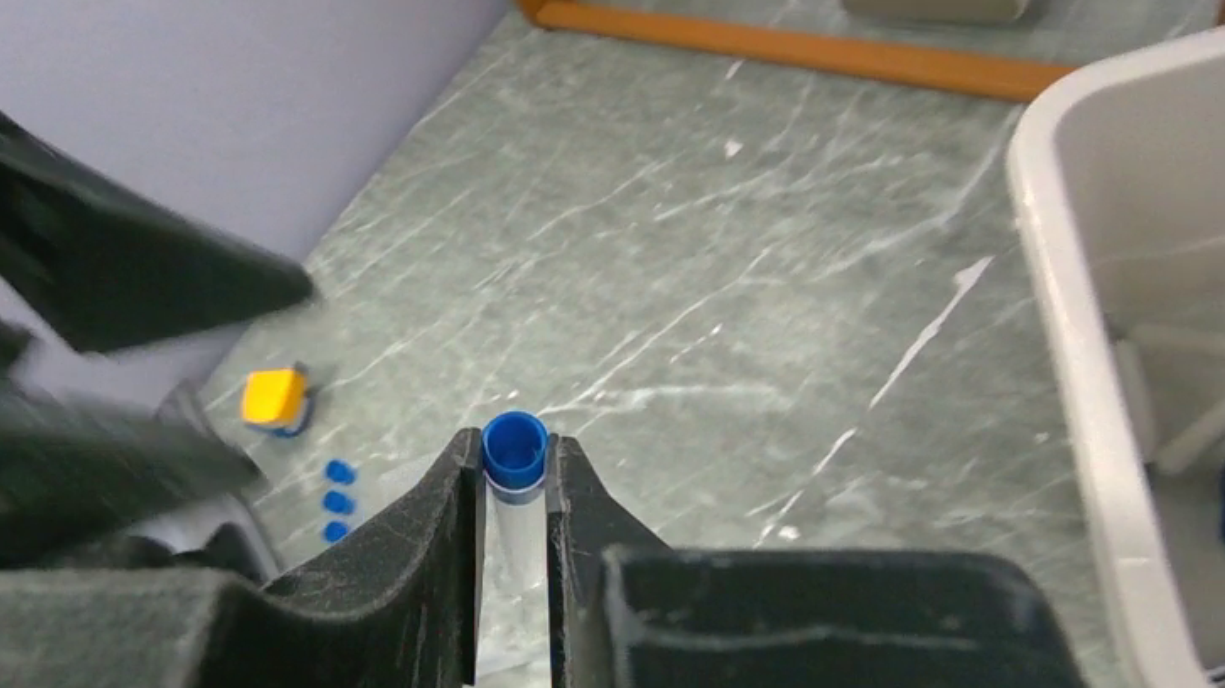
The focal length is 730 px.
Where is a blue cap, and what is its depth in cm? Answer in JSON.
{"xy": [513, 435], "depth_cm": 14.1}
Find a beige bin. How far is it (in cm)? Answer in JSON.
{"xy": [1129, 152], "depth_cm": 25.6}
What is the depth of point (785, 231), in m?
0.444
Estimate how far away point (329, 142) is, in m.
0.676
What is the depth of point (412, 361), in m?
0.565
